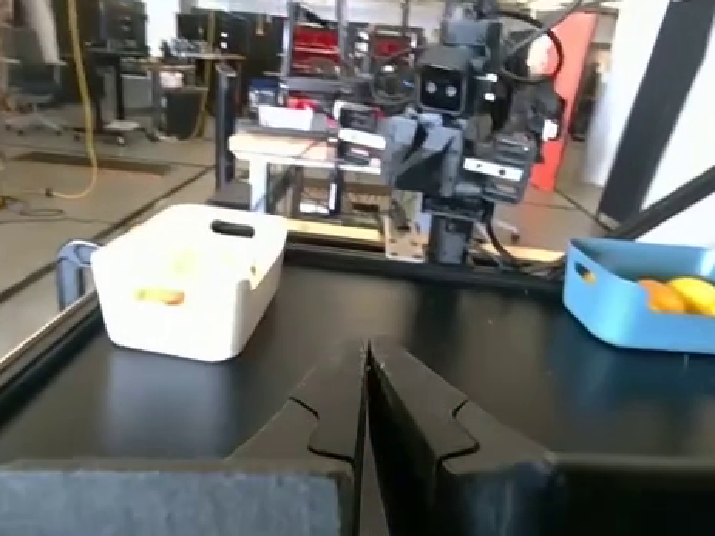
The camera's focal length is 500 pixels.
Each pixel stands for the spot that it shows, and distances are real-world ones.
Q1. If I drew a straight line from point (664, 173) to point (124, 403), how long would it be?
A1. Just about 4.03 m.

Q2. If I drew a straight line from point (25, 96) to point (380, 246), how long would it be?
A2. Just about 5.27 m.

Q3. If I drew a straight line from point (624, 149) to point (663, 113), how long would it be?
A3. Just about 0.51 m.

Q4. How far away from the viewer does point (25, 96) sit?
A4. Point (25, 96) sits about 4.57 m away.

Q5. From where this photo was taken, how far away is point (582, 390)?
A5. About 0.46 m from the camera.

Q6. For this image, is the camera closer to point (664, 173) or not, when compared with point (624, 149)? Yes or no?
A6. Yes.

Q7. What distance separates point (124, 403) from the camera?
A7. Somewhere near 0.37 m.

